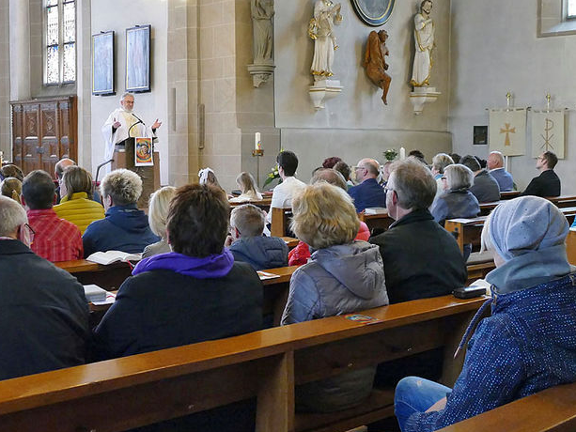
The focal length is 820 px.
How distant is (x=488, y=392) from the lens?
2.19 m

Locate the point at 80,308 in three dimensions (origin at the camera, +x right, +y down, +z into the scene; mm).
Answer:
(-663, 295, 2597)

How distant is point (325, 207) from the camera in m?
3.20

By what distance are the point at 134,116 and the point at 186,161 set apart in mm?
1158

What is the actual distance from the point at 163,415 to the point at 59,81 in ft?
45.4

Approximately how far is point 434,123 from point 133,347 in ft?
43.2

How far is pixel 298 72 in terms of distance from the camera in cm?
1245

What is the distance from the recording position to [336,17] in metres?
12.6

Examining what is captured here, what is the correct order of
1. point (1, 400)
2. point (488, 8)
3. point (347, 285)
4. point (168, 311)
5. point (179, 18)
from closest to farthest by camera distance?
point (1, 400) < point (168, 311) < point (347, 285) < point (179, 18) < point (488, 8)

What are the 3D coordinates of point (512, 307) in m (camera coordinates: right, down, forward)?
(0.59, 0.24, 2.20)

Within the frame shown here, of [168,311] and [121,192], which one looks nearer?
[168,311]

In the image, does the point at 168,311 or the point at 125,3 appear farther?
the point at 125,3

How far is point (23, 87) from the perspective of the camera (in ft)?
51.5

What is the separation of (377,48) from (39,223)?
9698mm

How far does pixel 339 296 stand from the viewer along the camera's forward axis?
10.4 feet

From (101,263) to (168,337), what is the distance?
5.58ft

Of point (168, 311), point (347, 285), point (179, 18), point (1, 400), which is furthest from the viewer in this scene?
point (179, 18)

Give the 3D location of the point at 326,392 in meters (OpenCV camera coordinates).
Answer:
(0.14, 0.66, 3.12)

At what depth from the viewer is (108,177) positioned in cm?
491

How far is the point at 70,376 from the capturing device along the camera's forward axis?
2.18m

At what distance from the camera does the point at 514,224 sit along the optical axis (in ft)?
7.51

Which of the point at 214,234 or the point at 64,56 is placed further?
the point at 64,56

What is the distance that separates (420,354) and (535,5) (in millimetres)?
12301
